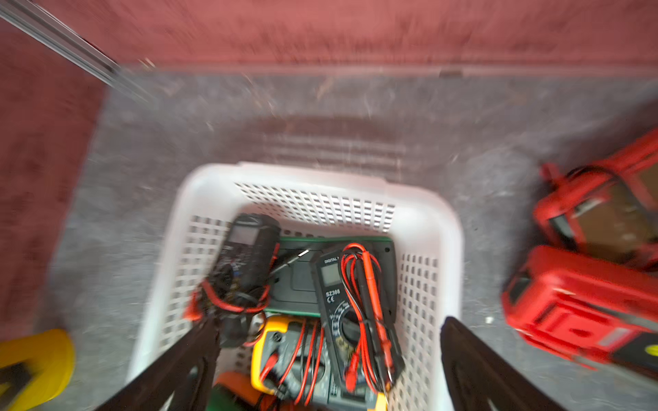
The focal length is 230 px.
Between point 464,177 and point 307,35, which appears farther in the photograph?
point 307,35

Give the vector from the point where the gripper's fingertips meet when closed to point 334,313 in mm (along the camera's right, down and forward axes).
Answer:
(8, 48, 124)

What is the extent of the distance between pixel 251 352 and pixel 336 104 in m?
0.329

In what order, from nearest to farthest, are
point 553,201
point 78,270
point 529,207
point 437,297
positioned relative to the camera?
point 437,297, point 553,201, point 529,207, point 78,270

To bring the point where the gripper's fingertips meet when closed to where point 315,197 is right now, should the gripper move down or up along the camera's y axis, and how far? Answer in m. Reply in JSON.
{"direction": "up", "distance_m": 0.055}

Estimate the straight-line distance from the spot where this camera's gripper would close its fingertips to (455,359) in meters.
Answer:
0.048

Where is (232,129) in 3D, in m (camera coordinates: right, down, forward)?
(-0.145, -0.106, 0.363)

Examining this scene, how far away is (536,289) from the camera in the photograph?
193mm

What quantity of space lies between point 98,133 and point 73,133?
75 mm

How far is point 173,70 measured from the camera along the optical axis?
0.416m

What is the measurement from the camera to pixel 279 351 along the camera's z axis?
0.779 ft

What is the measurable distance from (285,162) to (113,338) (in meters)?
0.350

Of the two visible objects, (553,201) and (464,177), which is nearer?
(553,201)

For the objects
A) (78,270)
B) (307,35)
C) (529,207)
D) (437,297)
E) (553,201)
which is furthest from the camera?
(78,270)

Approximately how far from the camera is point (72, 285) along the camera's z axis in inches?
14.65

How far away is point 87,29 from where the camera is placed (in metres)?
0.393

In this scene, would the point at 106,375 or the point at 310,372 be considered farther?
the point at 106,375

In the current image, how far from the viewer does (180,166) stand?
0.371 metres

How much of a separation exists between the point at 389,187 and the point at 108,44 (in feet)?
1.851

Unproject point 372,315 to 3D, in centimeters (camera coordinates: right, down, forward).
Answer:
(4.2, 9.4, 20.5)

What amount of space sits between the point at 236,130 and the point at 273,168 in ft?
0.600

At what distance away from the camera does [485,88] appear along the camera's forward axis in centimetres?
29.5

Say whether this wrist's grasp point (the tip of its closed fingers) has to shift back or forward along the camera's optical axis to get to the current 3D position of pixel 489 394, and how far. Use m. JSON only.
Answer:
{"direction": "back", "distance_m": 0.027}

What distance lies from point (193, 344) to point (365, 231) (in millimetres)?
211

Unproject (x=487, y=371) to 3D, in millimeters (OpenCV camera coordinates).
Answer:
(48, 47, 68)

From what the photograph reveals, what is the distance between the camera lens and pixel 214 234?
0.917ft

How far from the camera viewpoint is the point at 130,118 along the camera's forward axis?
1.359 feet
